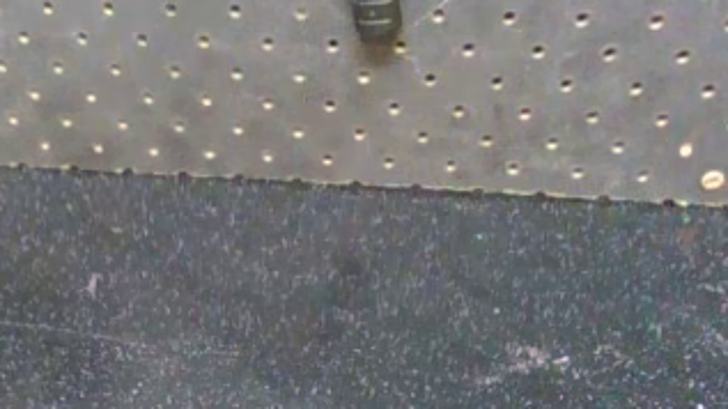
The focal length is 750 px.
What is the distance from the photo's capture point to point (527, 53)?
12.15 inches

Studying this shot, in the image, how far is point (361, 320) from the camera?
11.13 inches

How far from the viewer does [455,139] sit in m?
0.330

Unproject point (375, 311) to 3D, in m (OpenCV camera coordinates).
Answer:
(0.003, 0.040, 0.287)

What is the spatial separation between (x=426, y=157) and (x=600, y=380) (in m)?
0.115

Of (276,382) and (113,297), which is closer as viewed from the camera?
(276,382)

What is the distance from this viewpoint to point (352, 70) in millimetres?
312

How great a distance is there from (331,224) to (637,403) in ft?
0.431

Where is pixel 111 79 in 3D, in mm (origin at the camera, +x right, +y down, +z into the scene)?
(-109, -55, 314)

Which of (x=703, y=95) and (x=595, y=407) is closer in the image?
(x=595, y=407)

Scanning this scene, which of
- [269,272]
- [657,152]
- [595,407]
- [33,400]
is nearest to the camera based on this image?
[33,400]

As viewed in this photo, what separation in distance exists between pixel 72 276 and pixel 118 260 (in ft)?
0.065

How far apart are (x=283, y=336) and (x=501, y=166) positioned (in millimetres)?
125

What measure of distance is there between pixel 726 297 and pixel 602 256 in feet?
0.145

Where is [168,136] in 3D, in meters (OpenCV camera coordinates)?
(-0.088, -0.031, 0.329)

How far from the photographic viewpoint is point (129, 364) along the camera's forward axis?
25.7 centimetres

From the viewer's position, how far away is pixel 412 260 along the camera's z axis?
1.017ft

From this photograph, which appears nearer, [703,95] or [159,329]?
[159,329]

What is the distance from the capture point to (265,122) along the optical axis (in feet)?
1.069

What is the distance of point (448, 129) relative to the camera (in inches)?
12.89

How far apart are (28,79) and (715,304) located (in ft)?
0.952

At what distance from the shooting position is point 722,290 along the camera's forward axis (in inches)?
12.19

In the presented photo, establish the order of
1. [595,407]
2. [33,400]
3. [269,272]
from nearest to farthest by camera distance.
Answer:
[33,400], [595,407], [269,272]
